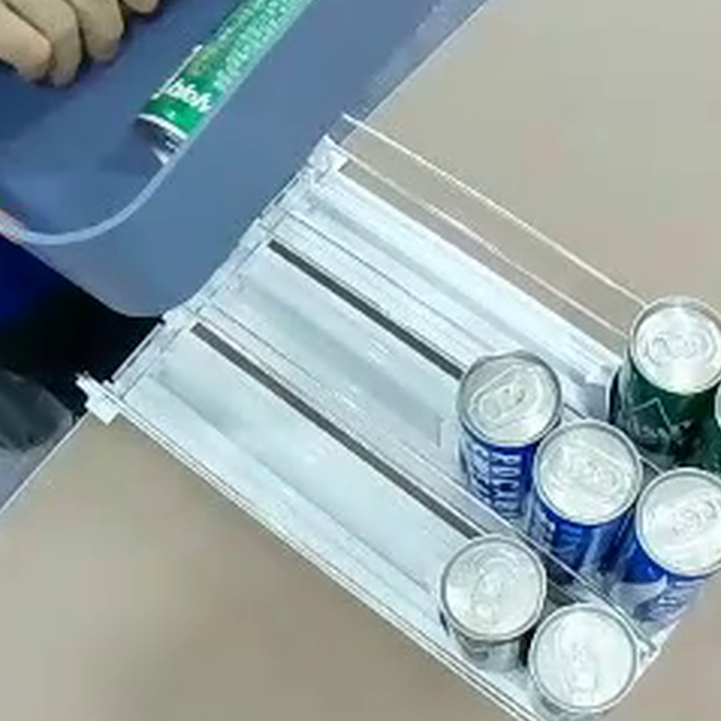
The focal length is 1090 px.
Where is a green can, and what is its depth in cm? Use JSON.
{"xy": [674, 360], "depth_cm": 51.5}
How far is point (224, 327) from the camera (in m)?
0.697
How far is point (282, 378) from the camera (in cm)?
68.4
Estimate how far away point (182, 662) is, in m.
0.648
